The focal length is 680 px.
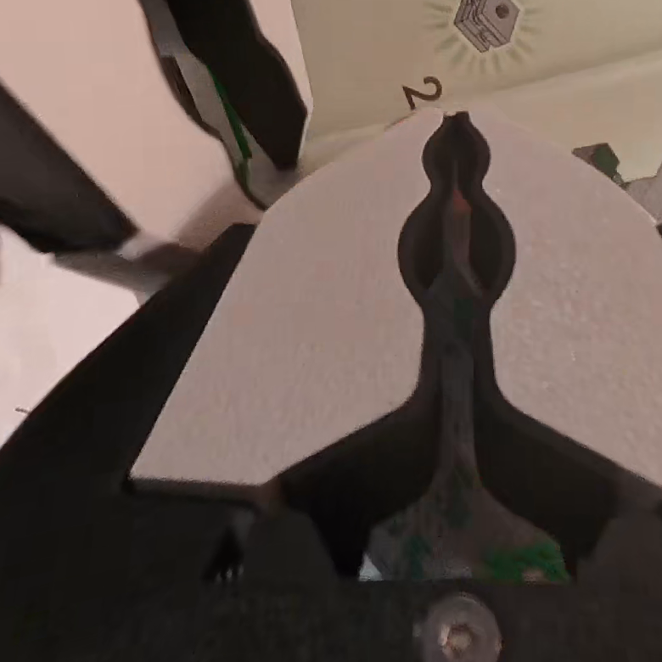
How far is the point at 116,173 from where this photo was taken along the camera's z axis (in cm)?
9.1

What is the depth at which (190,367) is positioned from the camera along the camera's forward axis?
0.269ft

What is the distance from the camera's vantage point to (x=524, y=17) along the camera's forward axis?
156 millimetres

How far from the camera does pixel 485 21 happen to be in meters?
0.158

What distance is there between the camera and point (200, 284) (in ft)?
0.299

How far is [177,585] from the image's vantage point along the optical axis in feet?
0.217
